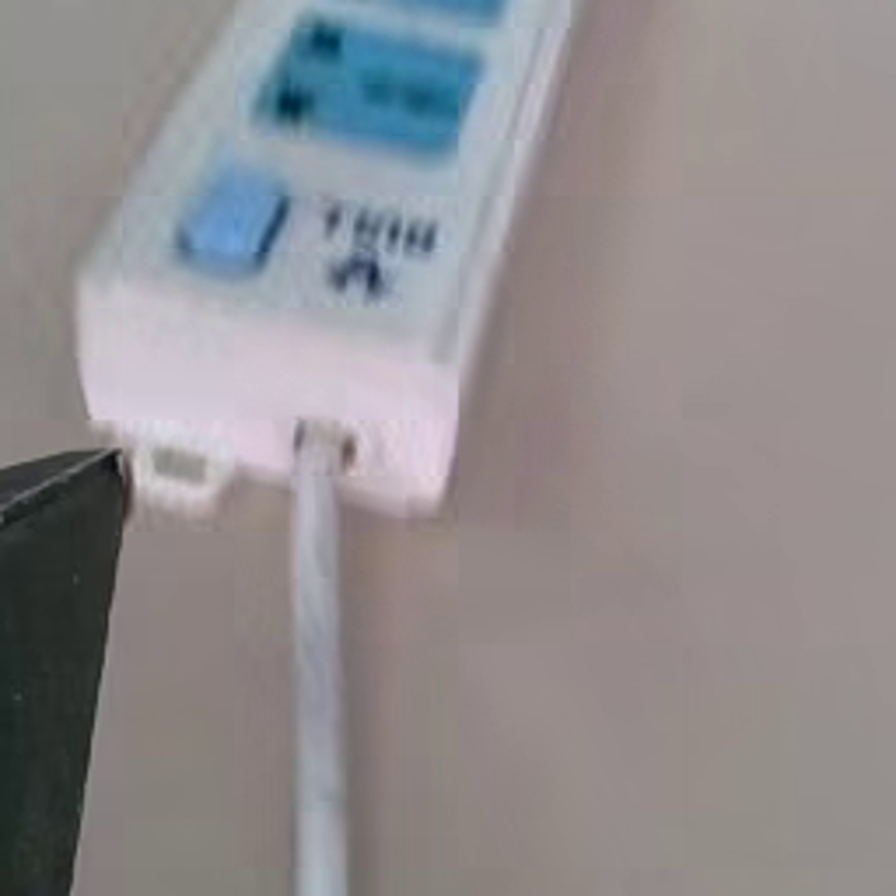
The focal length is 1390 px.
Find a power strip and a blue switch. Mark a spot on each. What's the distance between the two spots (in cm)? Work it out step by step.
Power strip: pixel (292, 274), depth ≈ 20.9 cm
Blue switch: pixel (236, 215), depth ≈ 21.2 cm
Offset in the image plane ≈ 1.3 cm
Depth offset = 21.2 - 20.9 = 0.3 cm
Straight-line distance = √(offset in the image plane² + depth offset²) = √(1.3² + 0.3²) = 1.3 cm
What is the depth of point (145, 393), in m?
0.214
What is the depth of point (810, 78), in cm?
33.0
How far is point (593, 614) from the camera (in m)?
0.226
